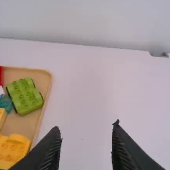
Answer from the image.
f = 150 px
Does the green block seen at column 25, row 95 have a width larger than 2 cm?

yes

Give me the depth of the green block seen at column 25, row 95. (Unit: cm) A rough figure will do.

About 34 cm from the camera.

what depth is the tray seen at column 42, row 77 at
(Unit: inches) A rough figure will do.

It's roughly 16 in from the lens.

